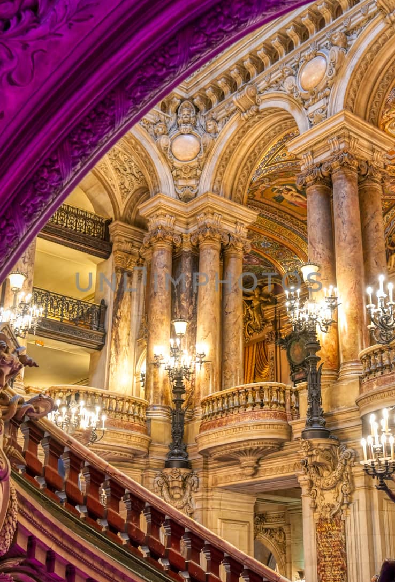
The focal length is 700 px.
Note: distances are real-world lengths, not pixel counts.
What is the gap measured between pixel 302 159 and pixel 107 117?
1120 cm

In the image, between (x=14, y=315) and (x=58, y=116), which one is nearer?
(x=58, y=116)

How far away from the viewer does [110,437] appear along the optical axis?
14.0 meters

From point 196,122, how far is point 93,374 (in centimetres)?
667

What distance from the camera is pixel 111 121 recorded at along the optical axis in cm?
295

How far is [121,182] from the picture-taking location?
1775 centimetres

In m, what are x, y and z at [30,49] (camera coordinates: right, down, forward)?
(-0.66, -0.95, 2.73)

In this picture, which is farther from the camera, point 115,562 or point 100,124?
point 115,562

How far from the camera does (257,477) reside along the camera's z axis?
43.7 ft

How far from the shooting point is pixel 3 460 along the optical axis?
156 inches

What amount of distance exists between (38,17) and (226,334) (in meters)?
13.0

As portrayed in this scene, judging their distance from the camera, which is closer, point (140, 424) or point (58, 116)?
point (58, 116)

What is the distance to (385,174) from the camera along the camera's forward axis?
13460 millimetres

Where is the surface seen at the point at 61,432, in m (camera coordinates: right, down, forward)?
(-1.06, 1.11, 5.46)

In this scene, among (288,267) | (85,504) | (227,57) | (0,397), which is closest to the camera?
(0,397)

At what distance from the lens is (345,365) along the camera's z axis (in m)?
11.7

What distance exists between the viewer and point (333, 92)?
13.3 meters

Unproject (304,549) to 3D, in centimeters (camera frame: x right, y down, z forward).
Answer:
(169, 406, 1101)

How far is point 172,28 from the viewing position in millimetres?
2754

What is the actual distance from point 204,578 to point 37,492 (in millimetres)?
1534

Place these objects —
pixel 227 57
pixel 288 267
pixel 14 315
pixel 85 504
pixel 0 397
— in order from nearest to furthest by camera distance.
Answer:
pixel 0 397 < pixel 85 504 < pixel 14 315 < pixel 227 57 < pixel 288 267

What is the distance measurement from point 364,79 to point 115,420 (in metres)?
8.35

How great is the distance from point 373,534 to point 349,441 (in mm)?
1442
